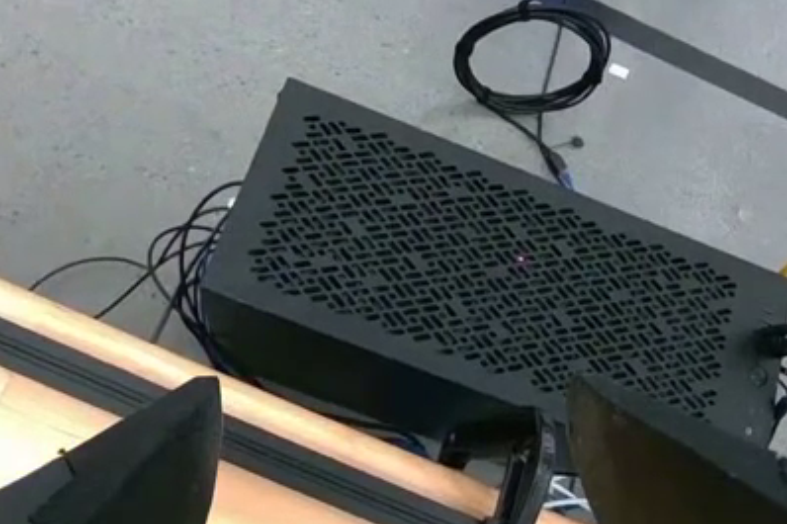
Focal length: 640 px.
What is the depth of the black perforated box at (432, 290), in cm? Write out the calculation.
Actual size ≈ 59.9 cm
Endpoints: (231, 211), (770, 424)
Size in pixels = √((770 − 231)² + (424 − 211)²) = 580 px
Depth = focal length × actual size / size in pixels = 640 × 59.9 / 580 = 66.1 cm
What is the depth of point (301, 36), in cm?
134.6
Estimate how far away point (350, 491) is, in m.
0.304
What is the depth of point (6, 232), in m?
1.176
